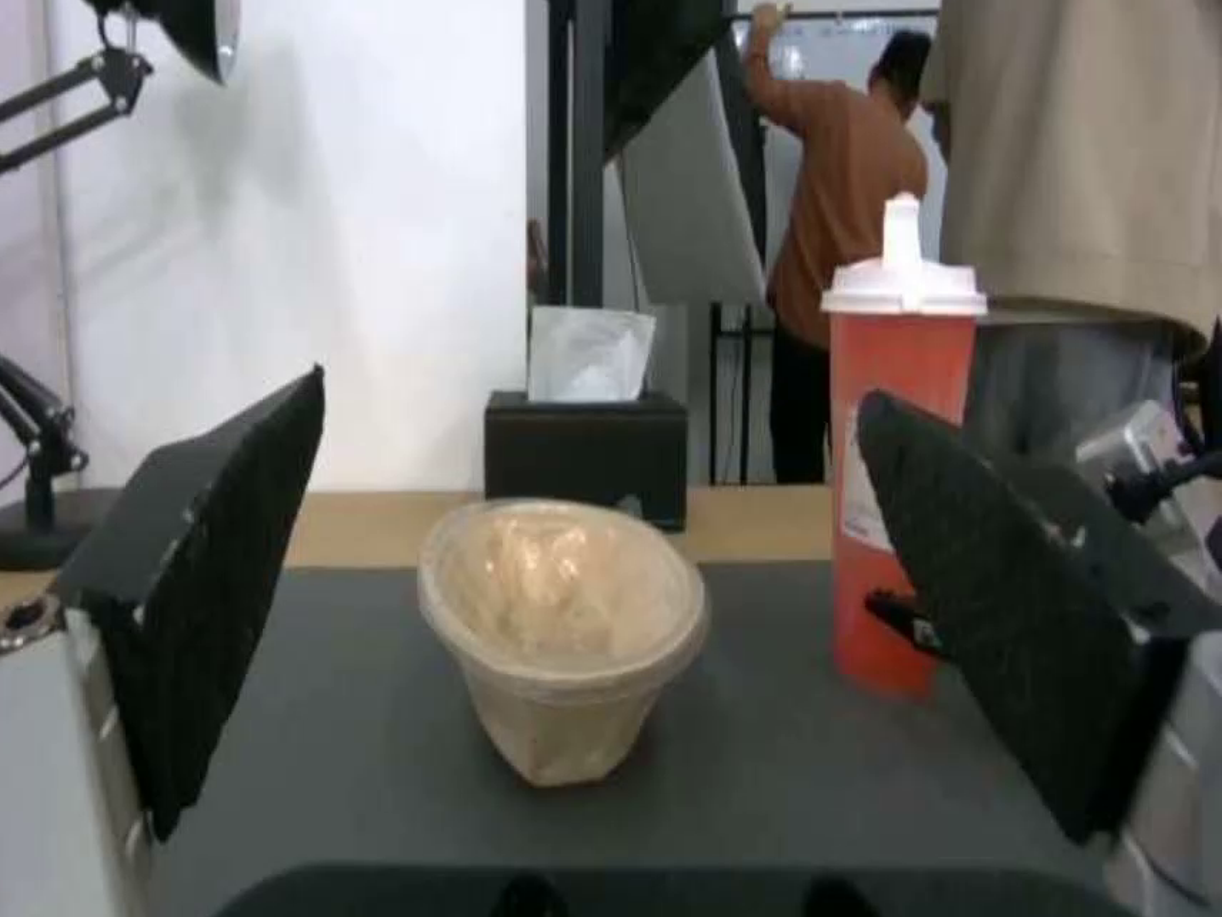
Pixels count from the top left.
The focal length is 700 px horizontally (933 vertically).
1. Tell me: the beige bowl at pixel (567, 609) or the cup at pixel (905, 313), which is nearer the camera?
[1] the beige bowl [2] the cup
2
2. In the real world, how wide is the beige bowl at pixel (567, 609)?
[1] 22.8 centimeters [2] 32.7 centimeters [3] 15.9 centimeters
3
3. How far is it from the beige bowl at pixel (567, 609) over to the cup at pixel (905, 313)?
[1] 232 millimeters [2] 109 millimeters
1
